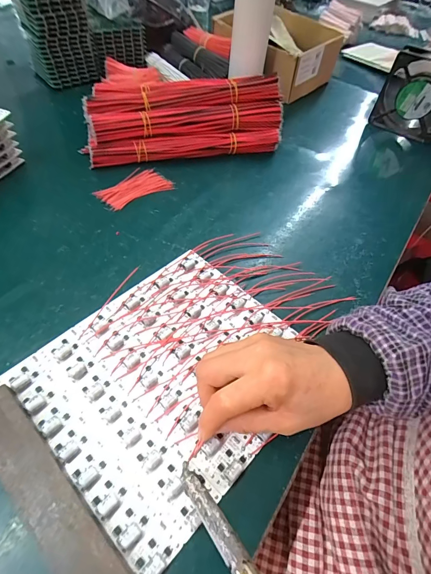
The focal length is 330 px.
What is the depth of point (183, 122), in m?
0.47
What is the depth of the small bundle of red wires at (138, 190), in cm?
46.8
